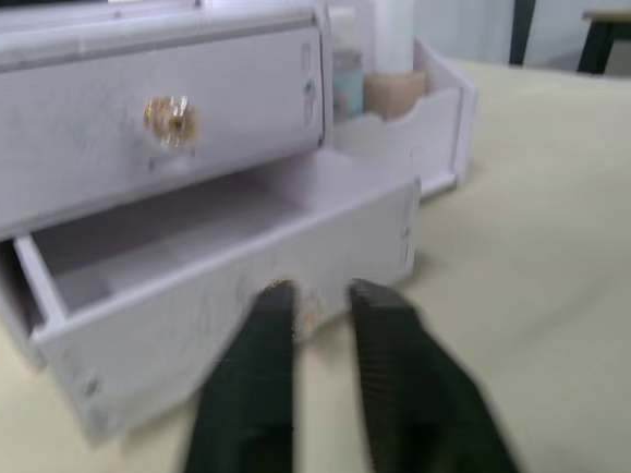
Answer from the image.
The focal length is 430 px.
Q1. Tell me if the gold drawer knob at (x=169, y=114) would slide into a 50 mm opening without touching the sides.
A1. Yes.

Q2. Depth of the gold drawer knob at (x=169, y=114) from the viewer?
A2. Approximately 17.1 cm.

